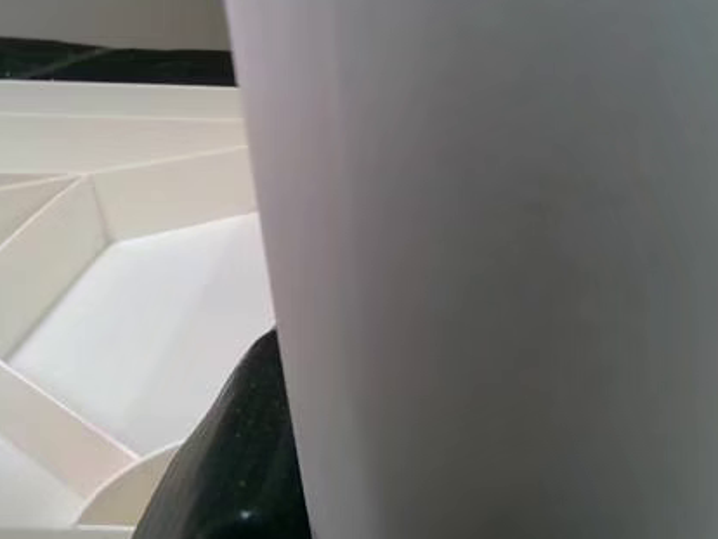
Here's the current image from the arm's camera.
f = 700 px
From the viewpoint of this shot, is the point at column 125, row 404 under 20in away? yes
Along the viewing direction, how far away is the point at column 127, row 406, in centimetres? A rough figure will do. 23cm
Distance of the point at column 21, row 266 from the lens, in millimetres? 285mm
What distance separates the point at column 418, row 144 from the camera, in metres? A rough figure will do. 0.05m
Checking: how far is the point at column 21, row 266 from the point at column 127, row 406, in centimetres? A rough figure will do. 10cm
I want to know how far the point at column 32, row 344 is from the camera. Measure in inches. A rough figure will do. 10in
